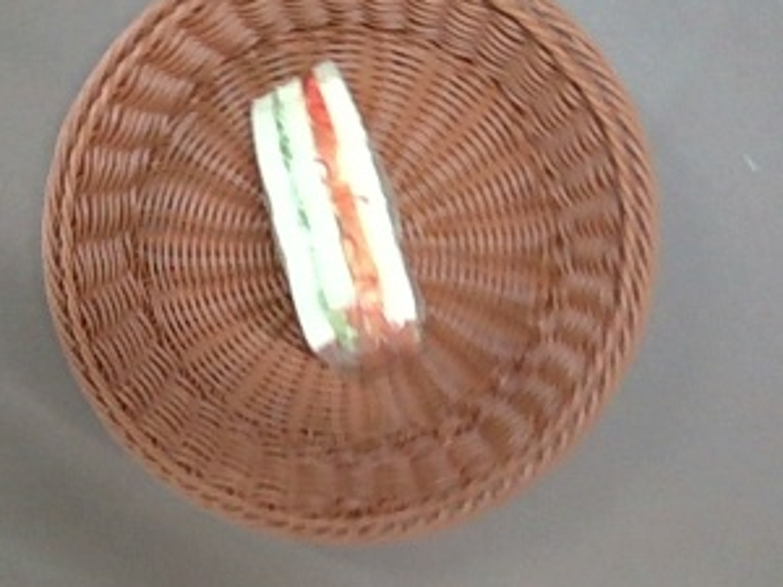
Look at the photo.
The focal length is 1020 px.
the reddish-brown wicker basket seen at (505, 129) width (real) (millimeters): 291
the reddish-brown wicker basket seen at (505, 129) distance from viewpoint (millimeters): 506
